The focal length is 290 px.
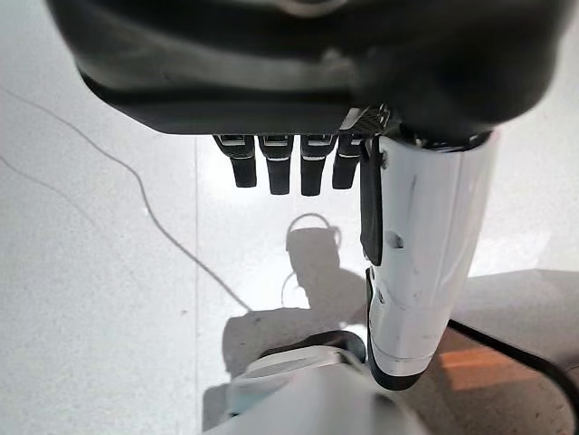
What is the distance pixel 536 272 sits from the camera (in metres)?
0.51

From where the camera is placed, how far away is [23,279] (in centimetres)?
58.0

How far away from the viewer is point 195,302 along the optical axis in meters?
0.54

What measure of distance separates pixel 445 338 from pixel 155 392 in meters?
0.50

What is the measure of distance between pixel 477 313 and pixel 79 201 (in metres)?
0.80

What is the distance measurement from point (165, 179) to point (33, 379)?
1.399ft

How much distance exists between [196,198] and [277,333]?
12.10 inches

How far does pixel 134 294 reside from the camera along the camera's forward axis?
1.814 ft

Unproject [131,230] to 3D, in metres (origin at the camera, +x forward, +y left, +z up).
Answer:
(0.591, 0.330, -0.035)

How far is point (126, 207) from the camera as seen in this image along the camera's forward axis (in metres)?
0.61

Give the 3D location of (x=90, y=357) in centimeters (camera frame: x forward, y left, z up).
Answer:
(52.7, 36.7, -25.8)

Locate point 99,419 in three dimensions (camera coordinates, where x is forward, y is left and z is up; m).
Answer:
(0.495, 0.331, -0.347)

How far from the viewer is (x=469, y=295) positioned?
20.07 inches

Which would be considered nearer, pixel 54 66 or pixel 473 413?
pixel 473 413

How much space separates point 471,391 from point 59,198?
2.832 ft

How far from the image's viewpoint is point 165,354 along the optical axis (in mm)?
517

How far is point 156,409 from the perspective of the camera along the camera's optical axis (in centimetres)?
49.1

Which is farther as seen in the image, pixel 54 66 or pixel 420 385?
pixel 54 66

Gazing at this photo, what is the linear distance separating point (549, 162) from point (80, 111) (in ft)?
3.30

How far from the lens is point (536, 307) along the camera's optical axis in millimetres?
500

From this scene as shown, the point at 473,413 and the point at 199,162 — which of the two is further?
the point at 199,162
